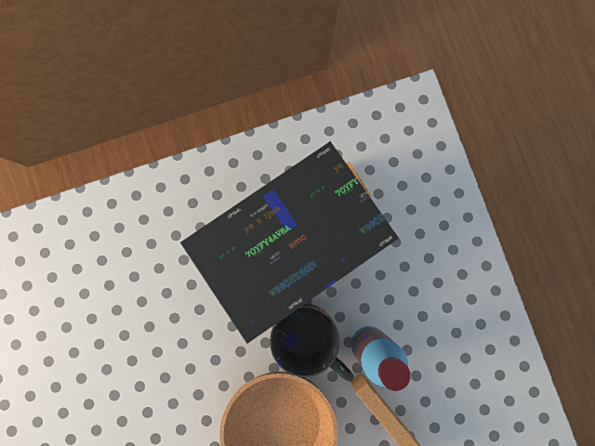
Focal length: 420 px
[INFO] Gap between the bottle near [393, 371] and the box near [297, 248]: 9 centimeters
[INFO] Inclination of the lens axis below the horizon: 85 degrees
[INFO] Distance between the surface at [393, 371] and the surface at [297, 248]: 17 centimeters
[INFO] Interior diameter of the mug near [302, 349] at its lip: 8 centimeters
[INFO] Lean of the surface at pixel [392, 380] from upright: 90 degrees
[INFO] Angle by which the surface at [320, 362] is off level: 87 degrees
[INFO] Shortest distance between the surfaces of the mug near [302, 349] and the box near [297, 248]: 1 centimeter
